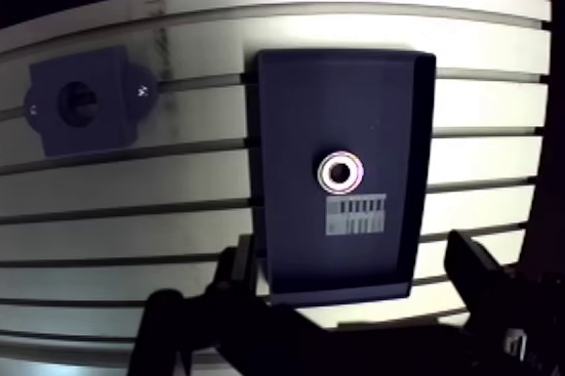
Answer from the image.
Q: longest dimension the white barcode label at (363,215)
Use centimeters.
A: I make the white barcode label at (363,215) about 5.1 centimetres.
Q: I'm curious how wide the dark blue shallow tray at (292,101) is. Use centimeters.
A: roughly 13.9 centimetres
Q: Which would the camera see as farther away: the white barcode label at (363,215) or the dark blue housing at (83,100)?
A: The white barcode label is the more distant one.
Q: Could you work out the distance between the dark blue housing at (83,100) and the dark blue shallow tray at (292,101)? Use centimeters.
A: About 16.3 centimetres apart.
